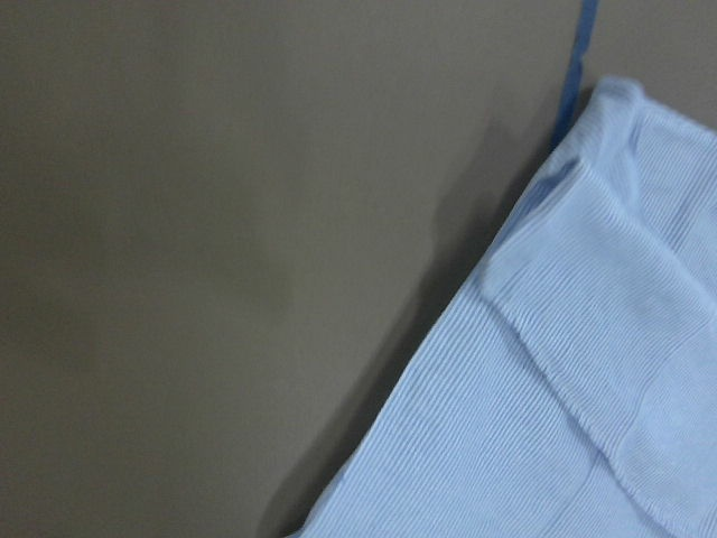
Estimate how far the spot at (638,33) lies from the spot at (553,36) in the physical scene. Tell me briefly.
It's about 5.3cm.

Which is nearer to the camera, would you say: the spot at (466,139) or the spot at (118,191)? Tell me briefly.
The spot at (118,191).

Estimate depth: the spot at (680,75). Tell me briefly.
Maybe 28.1cm.

